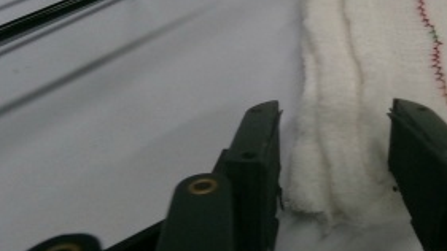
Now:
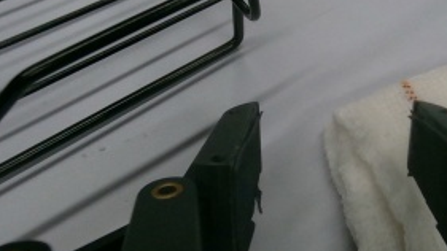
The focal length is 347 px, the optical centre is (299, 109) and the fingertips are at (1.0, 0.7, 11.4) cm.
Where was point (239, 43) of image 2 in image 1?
out of view
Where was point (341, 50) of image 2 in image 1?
out of view
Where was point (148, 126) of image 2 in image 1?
[20, 62]
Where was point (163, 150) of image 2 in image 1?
[37, 86]
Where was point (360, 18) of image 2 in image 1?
out of view
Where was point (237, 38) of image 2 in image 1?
out of view
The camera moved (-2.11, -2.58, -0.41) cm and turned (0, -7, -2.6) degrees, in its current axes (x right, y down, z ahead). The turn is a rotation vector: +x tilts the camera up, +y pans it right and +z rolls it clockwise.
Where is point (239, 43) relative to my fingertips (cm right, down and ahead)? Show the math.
In image 1: out of view, so can't triangulate
Depth by eye ≈ 14.5 cm
Right of the camera = (x − centre x) × depth / focal length = (239 − 299) × 14.5 / 347 = -2.5 cm
Down from the camera = (y − centre y) × depth / focal length = (43 − 109) × 14.5 / 347 = -2.8 cm
Offset = (right, down, depth) − fingertips = (-2.5, -2.8, 14.5) − (1.0, 0.7, 11.4) = (-3.5, -3.5, 3.1) cm
If I closed now, would that point be between the fingertips? no
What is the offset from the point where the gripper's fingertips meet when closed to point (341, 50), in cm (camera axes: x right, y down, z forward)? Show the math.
In image 1: out of view, so can't triangulate
Depth by eye ≈ 15.3 cm
Right of the camera = (x − centre x) × depth / focal length = (341 − 299) × 15.3 / 347 = 1.9 cm
Down from the camera = (y − centre y) × depth / focal length = (50 − 109) × 15.3 / 347 = -2.6 cm
Offset = (right, down, depth) − fingertips = (1.9, -2.6, 15.3) − (1.0, 0.7, 11.4) = (0.9, -3.3, 3.9) cm
If I closed now, would that point be between the fingertips? no
